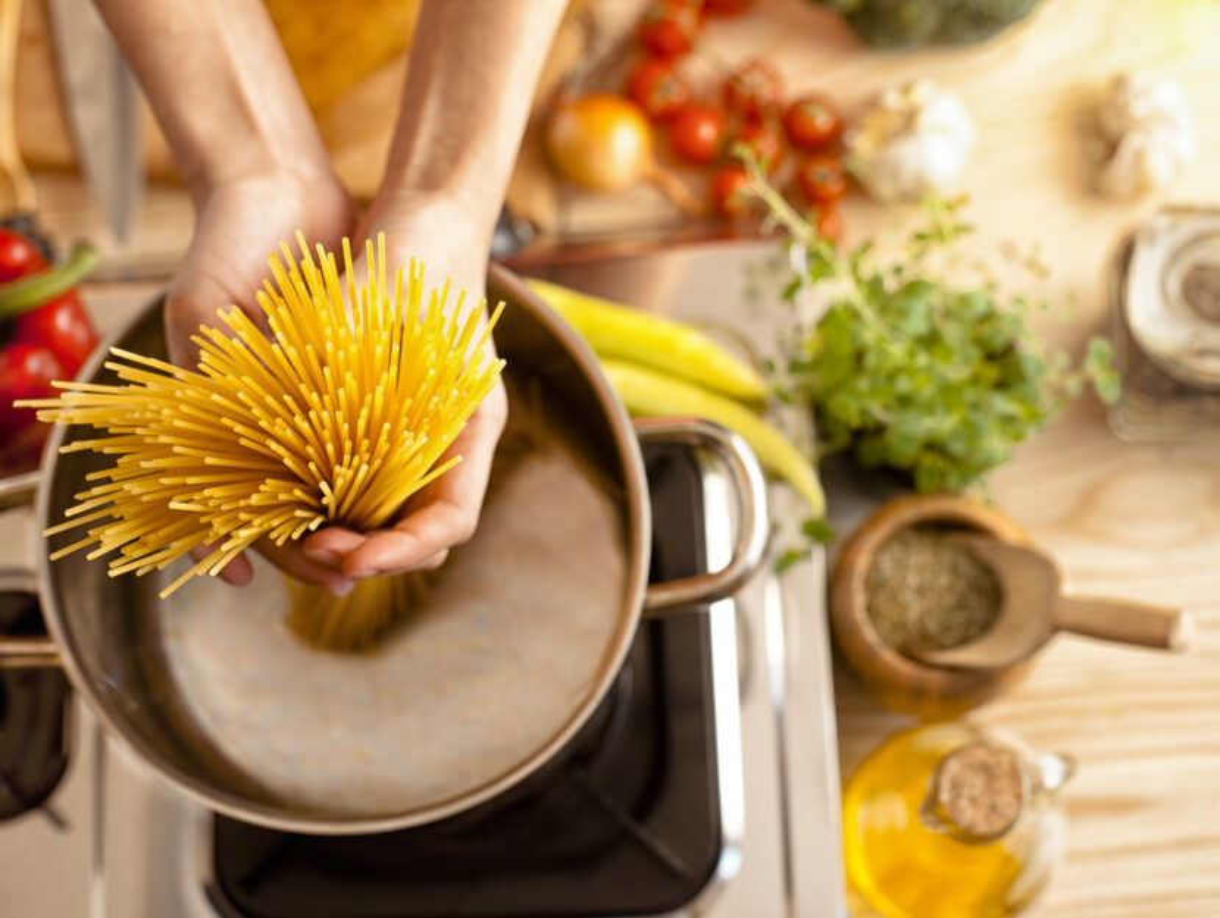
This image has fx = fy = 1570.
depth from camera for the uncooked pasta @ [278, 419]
Approximately 48 centimetres
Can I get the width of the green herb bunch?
Approximately 11 centimetres
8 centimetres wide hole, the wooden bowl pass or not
No
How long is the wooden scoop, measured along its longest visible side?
Approximately 12 centimetres
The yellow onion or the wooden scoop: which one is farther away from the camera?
The yellow onion
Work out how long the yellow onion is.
Approximately 9 centimetres
